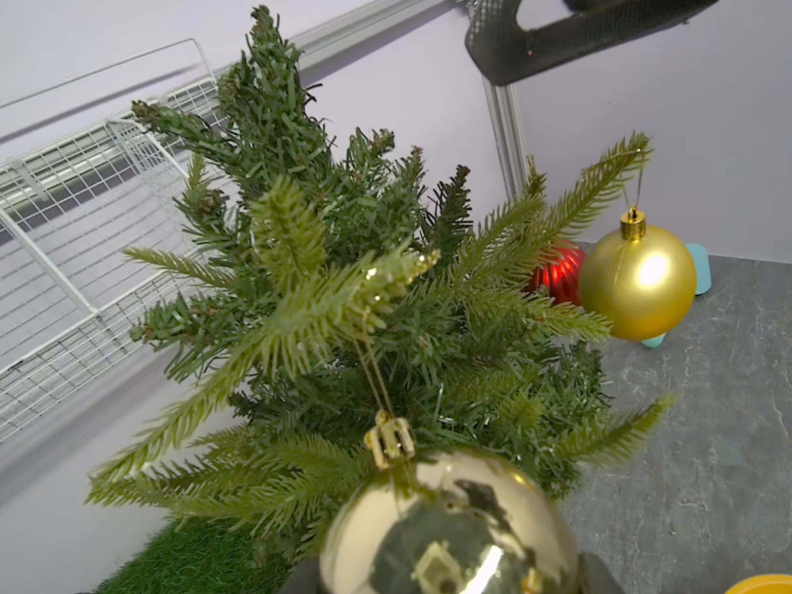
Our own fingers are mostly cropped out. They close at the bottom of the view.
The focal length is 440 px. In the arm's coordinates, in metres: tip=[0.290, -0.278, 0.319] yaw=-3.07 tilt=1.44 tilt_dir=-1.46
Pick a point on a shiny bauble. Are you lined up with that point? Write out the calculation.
Shiny bauble: pixel (447, 551)
Spot straight below the gripper: (439, 582)
Error right in the picture ≈ 0.009 m
Error up in the picture ≈ -0.010 m (measured in the arm's xy plane; from this camera angle, the point appears above the landing spot)
Picture right, in the arm's axes = (cos(yaw), sin(yaw)) = (cos(-3.07), sin(-3.07)) = (-0.997, -0.072)
Picture up, in the arm's axes = (-sin(yaw), cos(yaw)) = (0.072, -0.997)
Move = error right · picture right + error up · picture up = 0.009 · (-0.997, -0.072) + (-0.010) · (0.072, -0.997) = (-0.010, 0.009) m
New position = tip + move = (0.290, -0.278) + (-0.010, 0.009) = (0.280, -0.269) m
Length of the move = √((-0.010)² + 0.009²) = 0.013 m
Lined up (within 0.02 m)? 0.013 < 0.02, so yes
